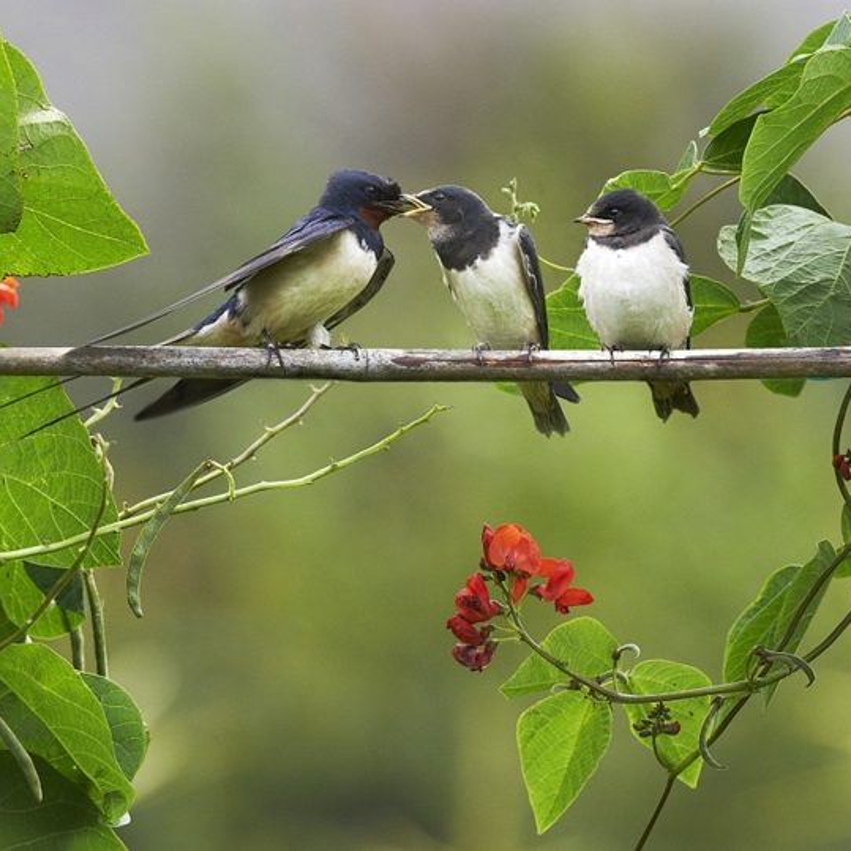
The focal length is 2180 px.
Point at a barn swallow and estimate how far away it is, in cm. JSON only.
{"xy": [291, 284], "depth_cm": 103.8}
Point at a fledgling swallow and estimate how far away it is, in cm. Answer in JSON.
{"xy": [496, 288], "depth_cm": 109.0}
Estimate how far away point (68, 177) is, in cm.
84.6
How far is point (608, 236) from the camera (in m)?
1.06
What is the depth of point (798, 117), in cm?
83.5
